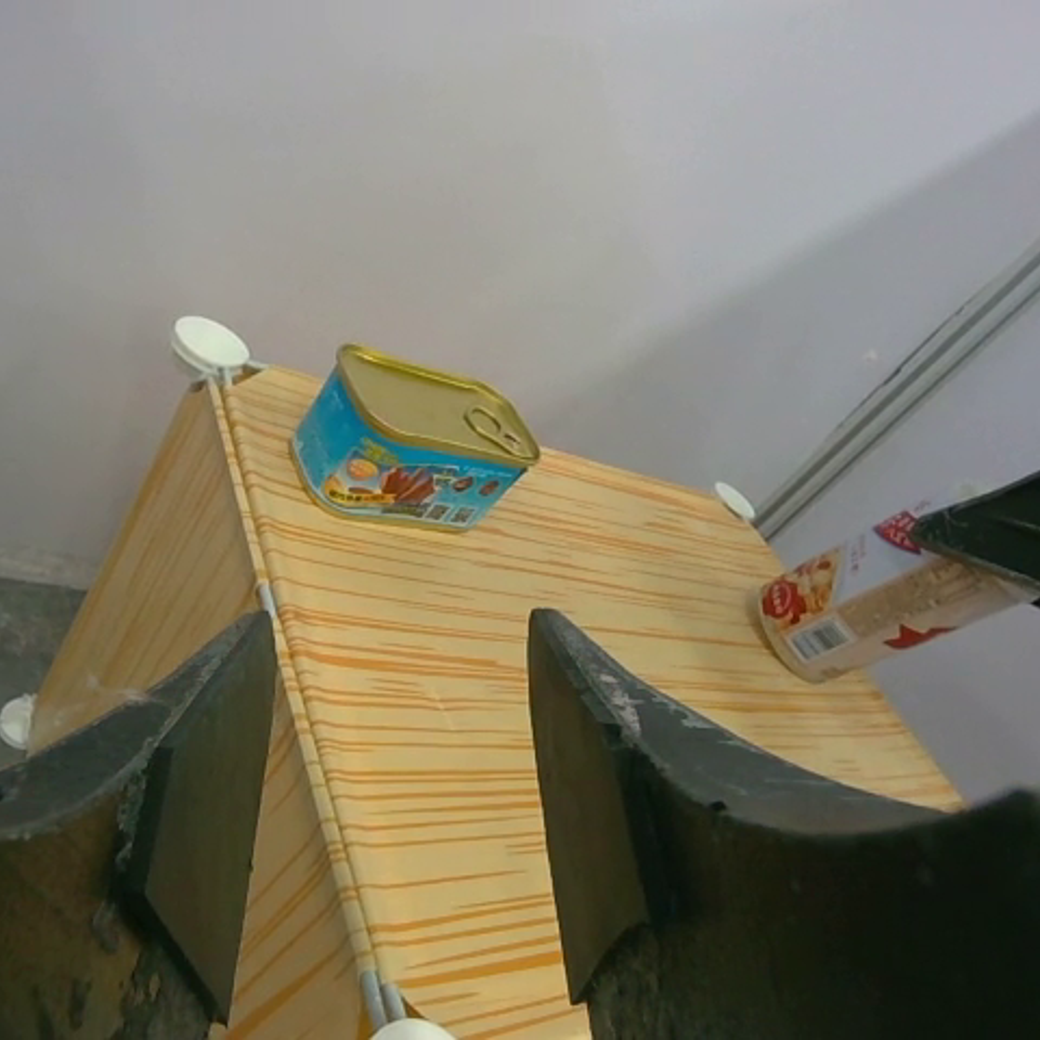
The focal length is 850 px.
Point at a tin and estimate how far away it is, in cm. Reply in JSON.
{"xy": [401, 443], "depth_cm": 32.8}
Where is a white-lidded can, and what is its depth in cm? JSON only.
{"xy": [872, 596], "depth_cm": 42.6}
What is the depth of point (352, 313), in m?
0.570
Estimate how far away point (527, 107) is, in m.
0.505
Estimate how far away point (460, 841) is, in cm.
26.0
